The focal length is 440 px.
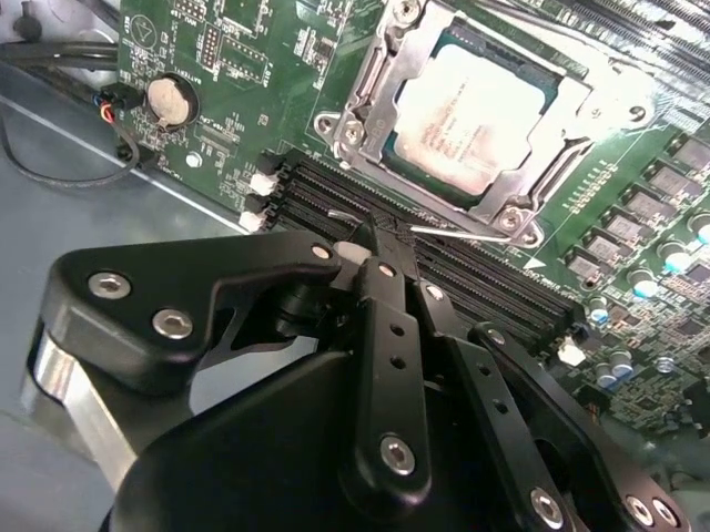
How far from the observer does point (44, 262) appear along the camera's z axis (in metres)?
0.162

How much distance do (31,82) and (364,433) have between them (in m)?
0.262

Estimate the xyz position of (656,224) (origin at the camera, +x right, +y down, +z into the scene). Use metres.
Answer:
(0.110, -0.014, 0.158)

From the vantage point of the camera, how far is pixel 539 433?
0.098 metres

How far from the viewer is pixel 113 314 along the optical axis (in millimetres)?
66

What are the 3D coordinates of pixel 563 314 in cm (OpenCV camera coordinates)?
(9.0, 2.2, 18.7)

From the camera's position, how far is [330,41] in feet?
0.520

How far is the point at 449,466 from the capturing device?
7.4cm

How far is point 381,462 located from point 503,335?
7.0 cm

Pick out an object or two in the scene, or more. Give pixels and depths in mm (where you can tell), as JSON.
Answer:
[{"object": "cpu cover", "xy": [372, 105], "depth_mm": 160}, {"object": "coin battery", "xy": [172, 101], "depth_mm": 185}, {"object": "thin wire locking lever", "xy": [472, 233]}]

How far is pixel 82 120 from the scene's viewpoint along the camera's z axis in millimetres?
221

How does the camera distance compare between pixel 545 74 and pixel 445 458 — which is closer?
pixel 445 458

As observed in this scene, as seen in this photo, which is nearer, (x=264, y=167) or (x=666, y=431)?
(x=264, y=167)

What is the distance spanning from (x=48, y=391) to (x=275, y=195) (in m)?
0.127

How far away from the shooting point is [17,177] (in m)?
0.182

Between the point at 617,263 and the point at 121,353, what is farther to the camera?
the point at 617,263

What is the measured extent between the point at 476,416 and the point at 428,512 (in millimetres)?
21

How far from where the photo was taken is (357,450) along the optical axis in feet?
0.199
